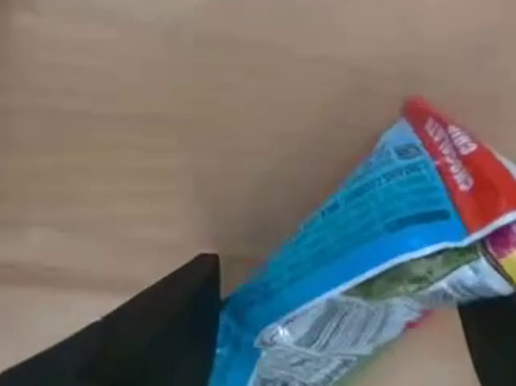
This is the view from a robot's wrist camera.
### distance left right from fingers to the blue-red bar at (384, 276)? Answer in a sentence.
The TCP must translate sideways to align with the blue-red bar at (384, 276), by 0.2 inches to the right.

